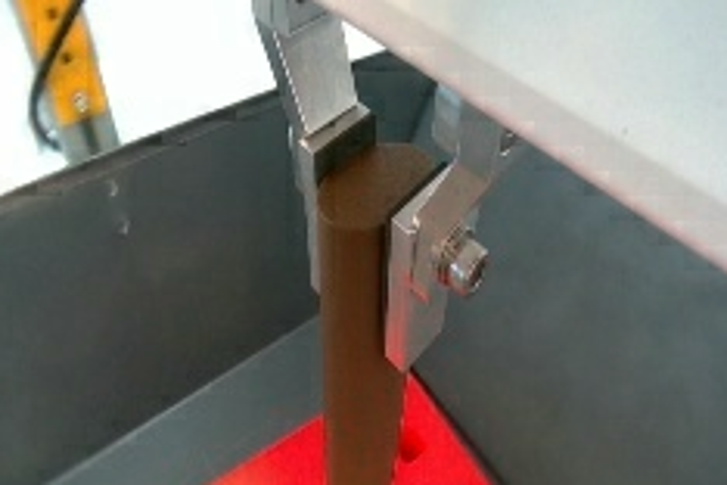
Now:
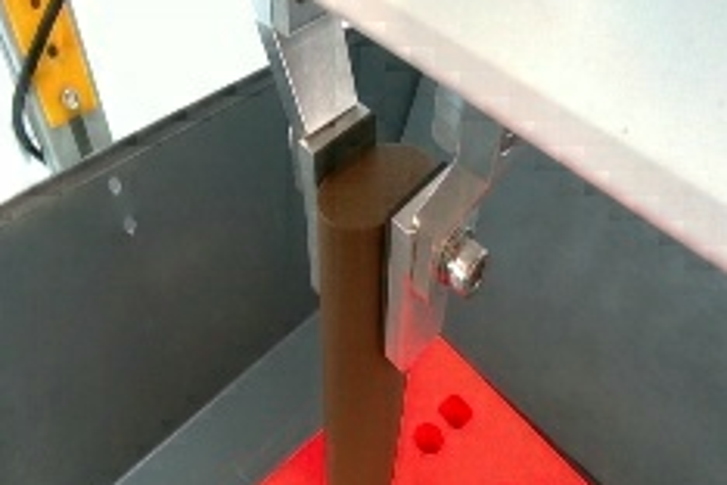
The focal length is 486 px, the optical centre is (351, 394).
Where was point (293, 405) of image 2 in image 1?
[268, 411]
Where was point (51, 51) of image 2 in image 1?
[64, 58]
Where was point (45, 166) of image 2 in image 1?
[60, 156]
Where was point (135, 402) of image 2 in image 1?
[119, 386]
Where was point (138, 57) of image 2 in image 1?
[159, 61]
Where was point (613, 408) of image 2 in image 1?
[569, 467]
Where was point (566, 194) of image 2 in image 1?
[545, 250]
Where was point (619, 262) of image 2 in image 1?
[588, 326]
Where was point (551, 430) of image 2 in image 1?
[510, 477]
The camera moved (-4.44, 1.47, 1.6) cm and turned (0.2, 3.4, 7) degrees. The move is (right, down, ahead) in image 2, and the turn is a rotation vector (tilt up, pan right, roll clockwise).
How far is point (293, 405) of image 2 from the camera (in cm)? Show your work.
Match in image 1: (268, 411)
Lens distortion: small
Without the rotation = (268, 411) rotated by (-0.2, -3.4, -7) degrees = (241, 425)
Parallax in x = 241 - 293 = -52 px
Pixels from centre = 241 - 351 = -110 px
Depth = (focal length · move right - pixels from centre · move ahead) / parallax = (486 · (-4.44) - (-110) · 1.6) / (-52) = (-2157.84 - (-176)) / (-52) = -1981.84 / (-52) = 38.1 cm
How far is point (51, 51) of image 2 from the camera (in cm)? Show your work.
Match in image 1: (64, 58)
Lens distortion: small, but non-square pixels can throw off triangulation
Depth by eye ≈ 28.6 cm
